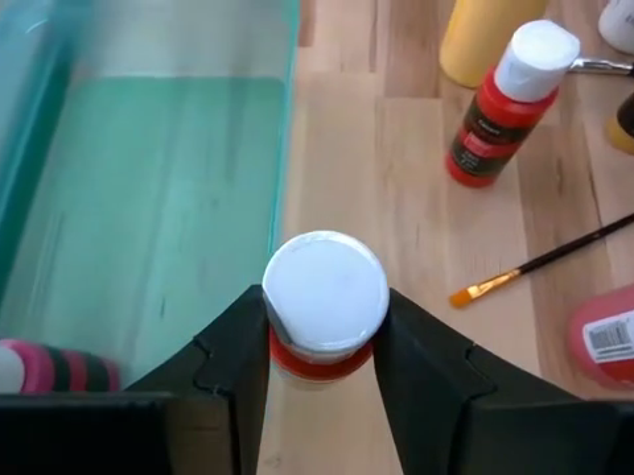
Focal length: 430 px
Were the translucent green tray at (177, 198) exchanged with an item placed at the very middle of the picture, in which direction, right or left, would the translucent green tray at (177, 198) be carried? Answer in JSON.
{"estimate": "right"}

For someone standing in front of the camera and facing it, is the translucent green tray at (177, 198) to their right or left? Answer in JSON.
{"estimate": "right"}

